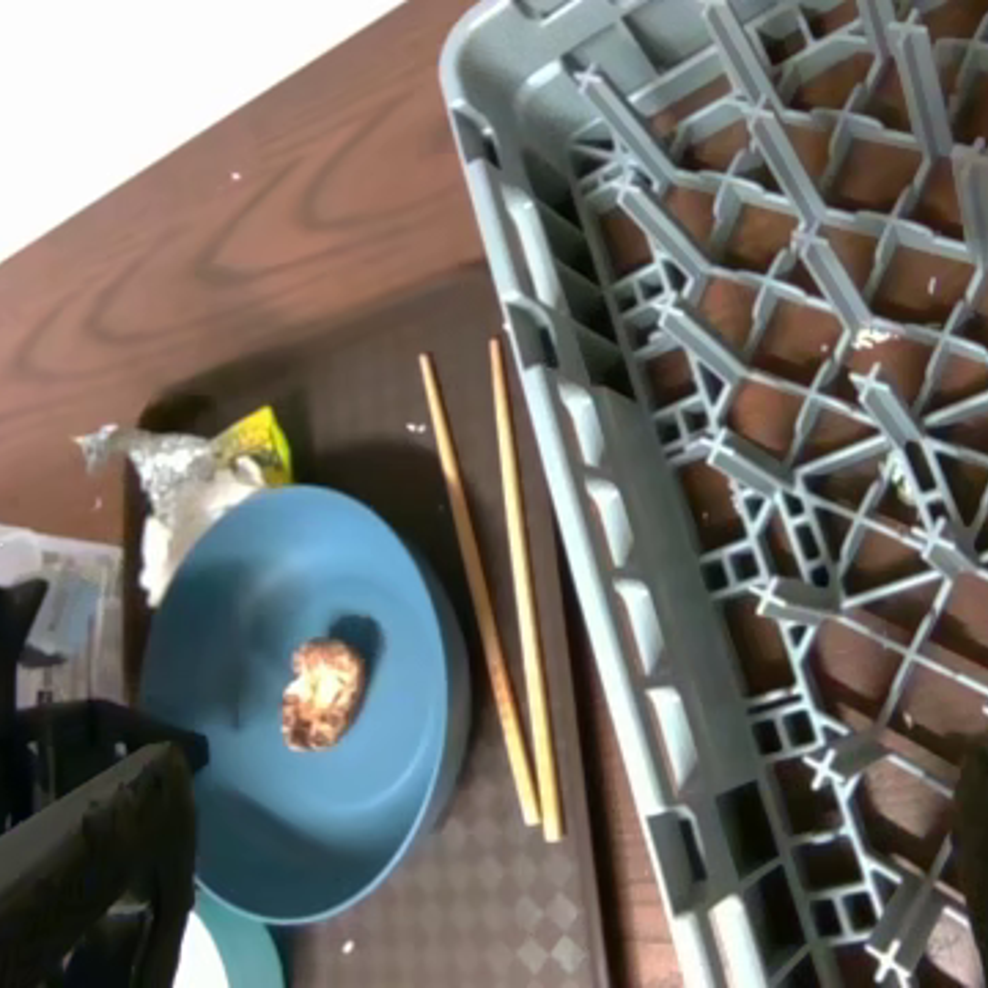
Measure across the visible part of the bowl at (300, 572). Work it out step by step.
Actual span ≈ 19.6 cm
Opposite edges: (246, 503), (372, 889)
Apparent span = √((372 - 246)² + (889 - 503)²) = 406 px
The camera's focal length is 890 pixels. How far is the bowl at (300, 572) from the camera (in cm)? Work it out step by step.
Distance = focal length × actual span / apparent span = 890 × 19.6 / 406 = 43.0 cm
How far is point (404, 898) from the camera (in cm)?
42.5
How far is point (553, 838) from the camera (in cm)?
39.1
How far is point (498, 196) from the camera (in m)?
0.350
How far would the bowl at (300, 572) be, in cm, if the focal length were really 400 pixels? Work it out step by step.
Distance = focal length × actual span / apparent span = 400 × 19.6 / 406 = 19.3 cm
